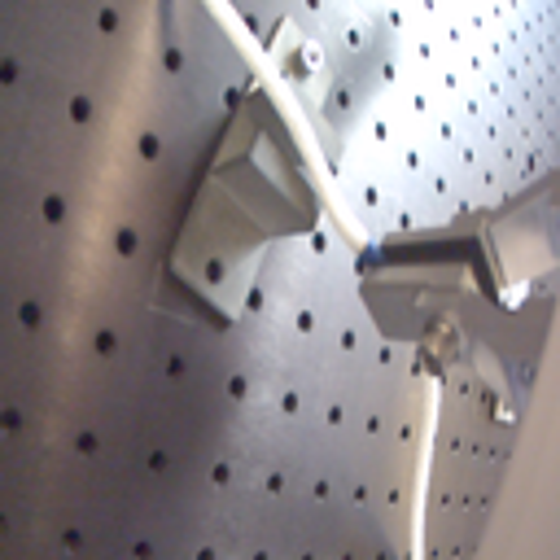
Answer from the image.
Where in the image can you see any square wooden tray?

No square wooden tray in this image

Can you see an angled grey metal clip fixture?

Yep

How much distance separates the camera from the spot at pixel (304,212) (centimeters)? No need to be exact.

14

